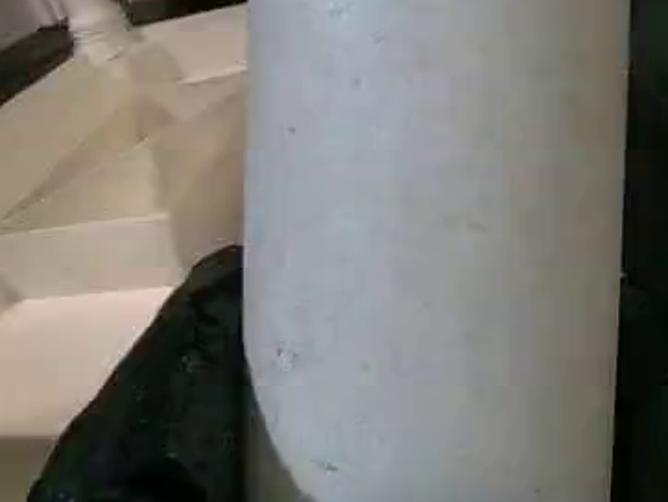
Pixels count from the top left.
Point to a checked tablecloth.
No checked tablecloth in this image.

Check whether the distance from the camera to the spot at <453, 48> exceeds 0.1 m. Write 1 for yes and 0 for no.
0

